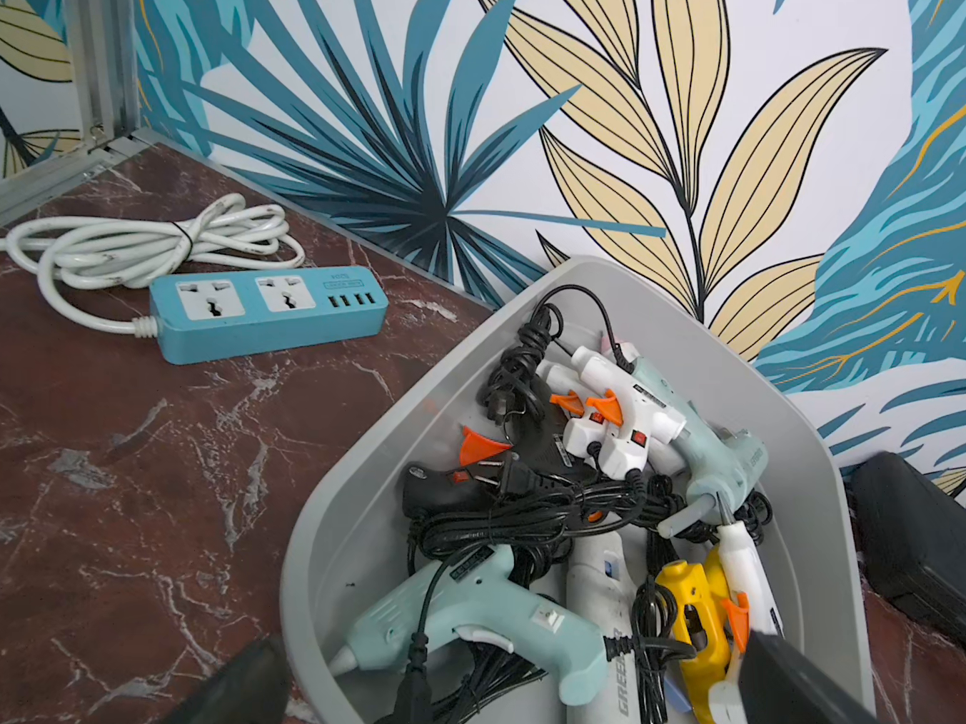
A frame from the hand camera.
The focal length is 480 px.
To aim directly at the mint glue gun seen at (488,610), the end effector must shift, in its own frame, down.
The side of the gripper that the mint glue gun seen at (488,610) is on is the left.
